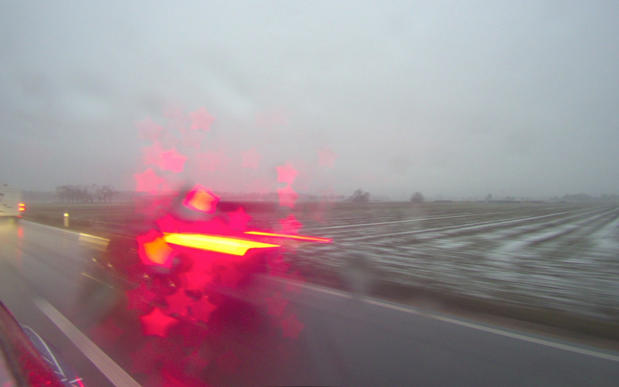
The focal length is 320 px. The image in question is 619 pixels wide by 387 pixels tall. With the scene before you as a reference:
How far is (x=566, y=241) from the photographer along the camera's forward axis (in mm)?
19916

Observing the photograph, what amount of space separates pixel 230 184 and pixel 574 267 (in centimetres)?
1399

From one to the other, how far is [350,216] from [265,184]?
2013 inches

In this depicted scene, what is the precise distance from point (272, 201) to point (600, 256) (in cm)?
1790

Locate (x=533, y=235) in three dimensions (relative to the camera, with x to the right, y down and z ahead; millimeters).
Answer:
(16905, 3096, 23744)

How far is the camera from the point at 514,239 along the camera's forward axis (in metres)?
21.2

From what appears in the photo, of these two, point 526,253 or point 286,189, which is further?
point 526,253

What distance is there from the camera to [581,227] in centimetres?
2983

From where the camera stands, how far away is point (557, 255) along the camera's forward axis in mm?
14496

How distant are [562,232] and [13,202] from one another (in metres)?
39.8

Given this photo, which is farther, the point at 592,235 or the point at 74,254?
the point at 592,235

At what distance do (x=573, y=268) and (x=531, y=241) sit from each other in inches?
382

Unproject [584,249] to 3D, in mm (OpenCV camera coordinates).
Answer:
(14496, 2848, 16669)

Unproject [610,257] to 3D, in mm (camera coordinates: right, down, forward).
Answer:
(13254, 2762, 13946)

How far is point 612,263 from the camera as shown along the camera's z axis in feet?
41.8

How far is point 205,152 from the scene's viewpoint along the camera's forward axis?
3005 mm

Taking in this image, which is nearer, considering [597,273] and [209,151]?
[209,151]

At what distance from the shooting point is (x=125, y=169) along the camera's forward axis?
11.8 ft

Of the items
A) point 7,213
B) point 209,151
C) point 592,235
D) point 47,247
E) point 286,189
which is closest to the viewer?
point 209,151

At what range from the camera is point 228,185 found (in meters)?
3.47

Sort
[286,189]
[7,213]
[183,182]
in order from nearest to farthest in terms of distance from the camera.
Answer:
1. [183,182]
2. [286,189]
3. [7,213]

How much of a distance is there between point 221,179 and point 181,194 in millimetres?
590

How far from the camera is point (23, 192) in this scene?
2132cm
